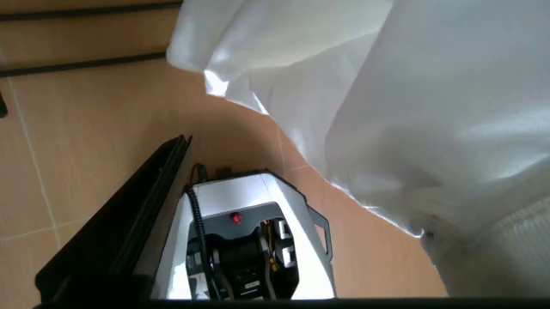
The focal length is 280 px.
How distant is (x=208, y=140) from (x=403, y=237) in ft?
3.359

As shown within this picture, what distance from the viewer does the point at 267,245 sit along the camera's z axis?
0.914 meters

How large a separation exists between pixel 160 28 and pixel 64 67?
1.147ft

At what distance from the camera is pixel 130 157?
3.337ft

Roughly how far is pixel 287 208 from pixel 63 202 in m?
0.776

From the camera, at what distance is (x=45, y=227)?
946 millimetres

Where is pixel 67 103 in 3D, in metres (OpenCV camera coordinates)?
(-0.715, -0.179, 0.966)

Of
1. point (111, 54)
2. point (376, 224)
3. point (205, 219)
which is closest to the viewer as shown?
point (205, 219)

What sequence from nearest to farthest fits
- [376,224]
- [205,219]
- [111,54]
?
[205,219] < [111,54] < [376,224]

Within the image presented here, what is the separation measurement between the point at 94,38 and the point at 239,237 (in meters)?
0.853

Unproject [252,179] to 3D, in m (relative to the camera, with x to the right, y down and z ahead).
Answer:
(-0.063, 0.074, 0.838)

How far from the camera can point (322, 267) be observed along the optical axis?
33.36 inches

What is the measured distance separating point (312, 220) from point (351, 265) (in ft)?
1.874

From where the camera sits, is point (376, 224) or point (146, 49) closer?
point (146, 49)

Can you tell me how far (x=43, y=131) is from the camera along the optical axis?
0.951 m

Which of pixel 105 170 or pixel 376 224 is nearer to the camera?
pixel 105 170

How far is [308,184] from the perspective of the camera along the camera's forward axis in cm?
121.0

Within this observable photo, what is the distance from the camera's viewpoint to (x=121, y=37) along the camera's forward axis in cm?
99.7

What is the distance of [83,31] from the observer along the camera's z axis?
968mm

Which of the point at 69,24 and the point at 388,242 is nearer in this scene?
the point at 69,24

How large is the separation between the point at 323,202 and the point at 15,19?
1.285 metres

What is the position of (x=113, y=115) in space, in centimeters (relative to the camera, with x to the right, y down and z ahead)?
(-57.2, -14.2, 100.3)

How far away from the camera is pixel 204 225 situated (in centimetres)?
79.2
